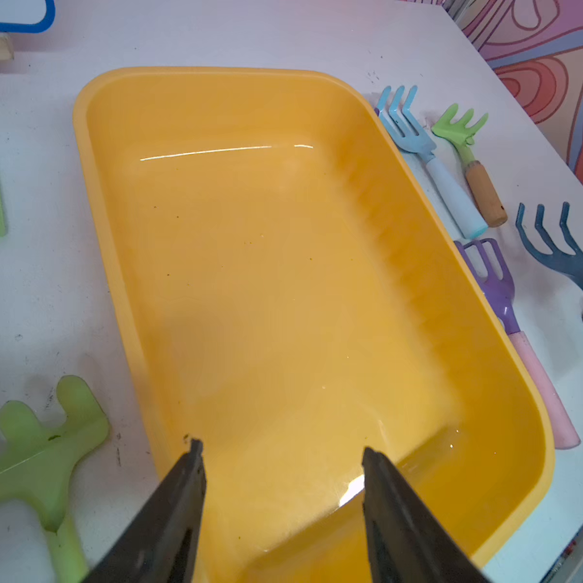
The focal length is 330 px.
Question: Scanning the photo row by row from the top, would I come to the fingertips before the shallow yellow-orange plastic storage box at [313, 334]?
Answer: No.

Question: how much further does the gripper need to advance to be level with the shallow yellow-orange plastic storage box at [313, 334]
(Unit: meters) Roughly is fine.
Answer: I'd say 0.16 m.

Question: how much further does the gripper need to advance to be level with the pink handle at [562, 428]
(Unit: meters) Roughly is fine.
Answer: I'd say 0.15 m.

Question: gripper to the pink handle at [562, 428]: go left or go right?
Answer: From what I can see, right.

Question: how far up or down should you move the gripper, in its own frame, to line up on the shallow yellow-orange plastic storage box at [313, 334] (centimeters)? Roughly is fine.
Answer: It's 7 cm down.

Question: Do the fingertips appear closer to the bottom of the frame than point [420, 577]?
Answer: No.

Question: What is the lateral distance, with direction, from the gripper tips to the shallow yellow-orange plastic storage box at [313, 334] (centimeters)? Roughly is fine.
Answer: Best guess: 3 cm right.

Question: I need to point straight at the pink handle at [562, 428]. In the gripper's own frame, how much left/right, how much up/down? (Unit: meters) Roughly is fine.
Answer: It's 0.26 m right and 0.15 m down in the gripper's frame.

